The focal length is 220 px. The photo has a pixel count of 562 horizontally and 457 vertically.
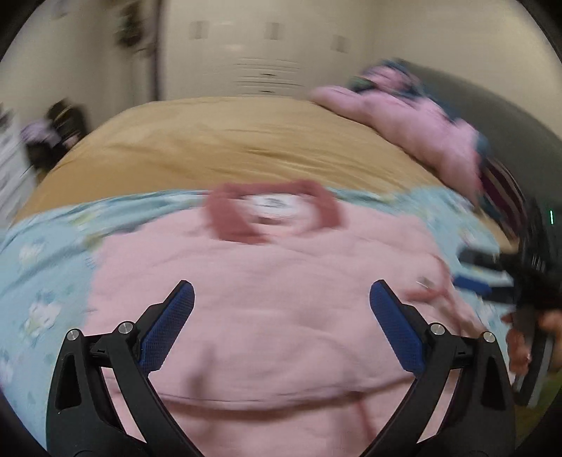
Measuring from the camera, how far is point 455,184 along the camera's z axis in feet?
1.997

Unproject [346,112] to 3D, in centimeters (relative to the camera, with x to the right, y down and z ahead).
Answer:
(40.2, -68.2, 116.4)

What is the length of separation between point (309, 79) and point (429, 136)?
77.59 inches

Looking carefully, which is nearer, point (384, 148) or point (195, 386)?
point (195, 386)

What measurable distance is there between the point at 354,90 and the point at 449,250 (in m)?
1.272

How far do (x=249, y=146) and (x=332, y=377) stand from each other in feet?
1.945

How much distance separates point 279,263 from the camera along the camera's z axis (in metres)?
0.219

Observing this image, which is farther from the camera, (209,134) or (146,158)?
(209,134)

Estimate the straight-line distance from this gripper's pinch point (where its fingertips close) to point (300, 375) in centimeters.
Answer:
8.1

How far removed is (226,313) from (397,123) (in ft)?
3.491

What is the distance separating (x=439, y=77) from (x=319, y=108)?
1.124 m

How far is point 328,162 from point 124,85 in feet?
9.652

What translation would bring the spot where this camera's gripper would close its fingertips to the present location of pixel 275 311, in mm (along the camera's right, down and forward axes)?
(-4, 41, 46)

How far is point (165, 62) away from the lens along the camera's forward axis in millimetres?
1533

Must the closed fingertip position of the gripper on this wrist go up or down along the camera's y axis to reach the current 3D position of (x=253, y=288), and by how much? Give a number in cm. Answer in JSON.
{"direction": "down", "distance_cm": 2.5}

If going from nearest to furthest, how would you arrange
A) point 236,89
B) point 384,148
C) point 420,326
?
point 420,326, point 384,148, point 236,89

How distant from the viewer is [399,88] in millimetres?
1014

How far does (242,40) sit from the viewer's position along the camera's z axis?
5.331 ft

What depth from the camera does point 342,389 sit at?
0.129m

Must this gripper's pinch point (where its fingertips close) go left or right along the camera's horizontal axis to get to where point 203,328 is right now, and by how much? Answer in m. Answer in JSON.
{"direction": "left", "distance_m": 0.064}

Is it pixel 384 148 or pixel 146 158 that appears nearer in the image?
pixel 146 158

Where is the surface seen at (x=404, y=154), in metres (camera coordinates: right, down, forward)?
(0.554, -0.311, 0.824)

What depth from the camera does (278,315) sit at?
0.570 feet

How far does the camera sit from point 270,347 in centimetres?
15.1

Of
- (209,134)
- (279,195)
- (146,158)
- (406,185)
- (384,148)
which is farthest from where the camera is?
(384,148)

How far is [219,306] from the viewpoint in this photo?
177 millimetres

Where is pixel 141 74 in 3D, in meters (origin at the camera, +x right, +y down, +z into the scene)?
(-1.636, -1.755, 1.686)
